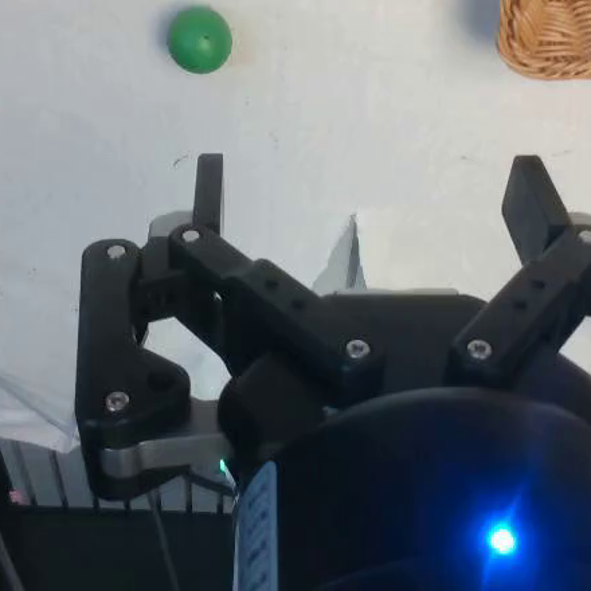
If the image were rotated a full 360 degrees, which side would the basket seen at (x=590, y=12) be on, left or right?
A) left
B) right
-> B)
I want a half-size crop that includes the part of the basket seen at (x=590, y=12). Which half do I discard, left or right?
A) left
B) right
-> A)
